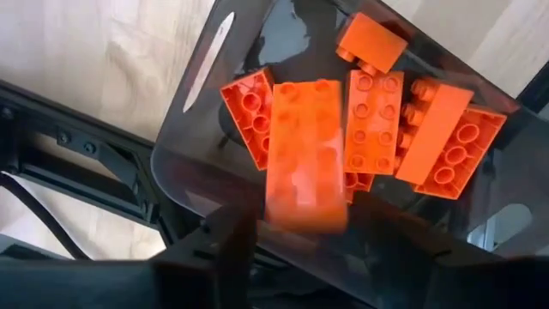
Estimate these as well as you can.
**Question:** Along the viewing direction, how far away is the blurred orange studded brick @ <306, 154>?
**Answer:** Depth: 4.2 inches.

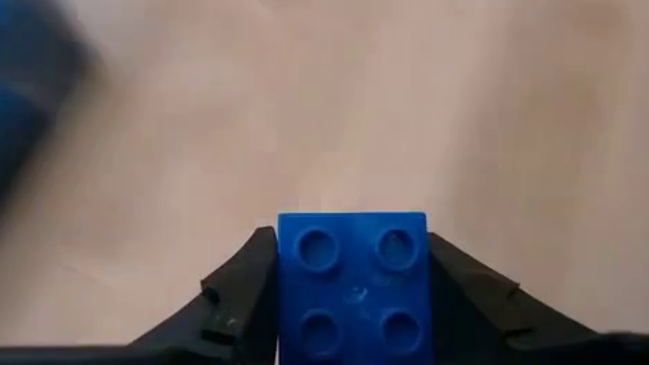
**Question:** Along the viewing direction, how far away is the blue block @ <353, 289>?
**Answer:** Depth: 3.5 inches.

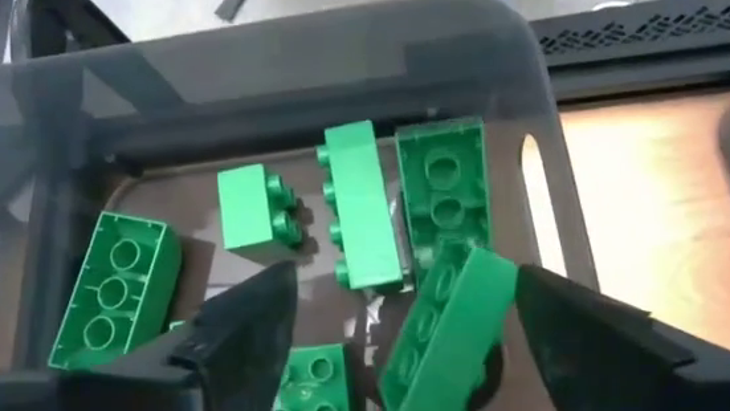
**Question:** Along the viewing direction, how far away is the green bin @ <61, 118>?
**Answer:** Depth: 6.5 inches.

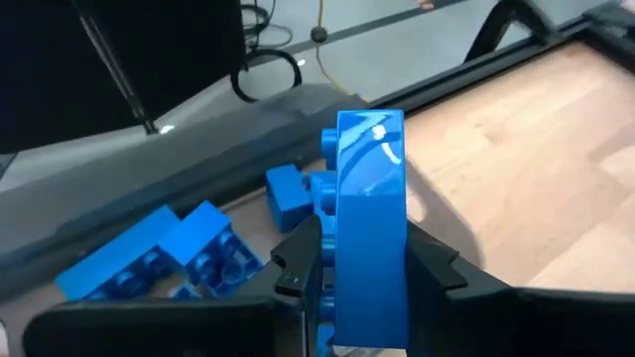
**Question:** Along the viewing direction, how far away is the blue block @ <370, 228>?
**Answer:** Depth: 3.4 inches.

